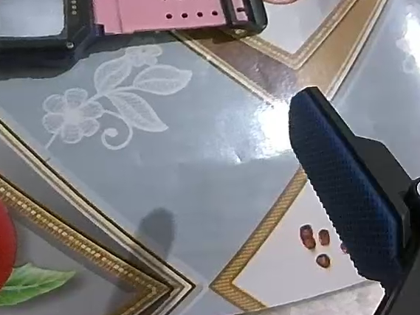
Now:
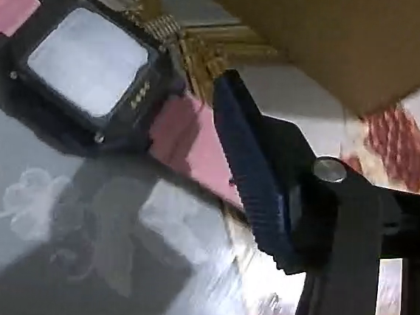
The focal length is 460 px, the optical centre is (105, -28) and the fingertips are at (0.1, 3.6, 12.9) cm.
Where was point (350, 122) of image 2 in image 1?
out of view
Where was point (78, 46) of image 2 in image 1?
[15, 4]
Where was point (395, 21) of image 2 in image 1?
out of view
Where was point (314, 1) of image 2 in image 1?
out of view
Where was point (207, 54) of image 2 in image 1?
out of view
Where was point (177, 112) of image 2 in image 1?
out of view
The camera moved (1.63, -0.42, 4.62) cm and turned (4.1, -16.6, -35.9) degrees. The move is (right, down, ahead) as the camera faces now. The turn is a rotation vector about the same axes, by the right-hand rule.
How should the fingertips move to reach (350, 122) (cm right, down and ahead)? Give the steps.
Match in image 1: out of view, so can't triangulate
Depth ≈ 14.1 cm
Right of the camera ≈ 8.8 cm
Down from the camera ≈ 5.4 cm
Offset = (right, down, depth) − fingertips = (8.8, 5.4, 14.1) − (0.1, 3.6, 12.9) = (8.7, 1.8, 1.2) cm
Between the fingers? no
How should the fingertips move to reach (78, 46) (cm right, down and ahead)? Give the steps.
Match in image 1: (15, 4)
Lens distortion: small
Corrected for the turn = (15, 4) rotated by (-4.1, 16.6, 35.9) degrees = (129, 17)
Parallax in x = 129 − 78 = 51 px
Pixels from centre = 129 − 105 = 24 px
Depth = (focal length × move right − pixels from centre × move ahead) / parallax = (460 × 1.63 − 24 × 4.62) / 51 = (749.8 − 110.88) / 51 = 638.92 / 51 = 12.5 cm
Right of the camera = (x − centre x) × depth / focal length = (78 − 105) × 12.5 / 460 = -0.7 cm
Down from the camera = (y − centre y) × depth / focal length = (46 − (-28)) × 12.5 / 460 = 2.0 cm
Offset = (right, down, depth) − fingertips = (-0.7, 2.0, 12.5) − (0.1, 3.6, 12.9) = (-0.8, -1.6, -0.4) cm
Between the fingers? maybe
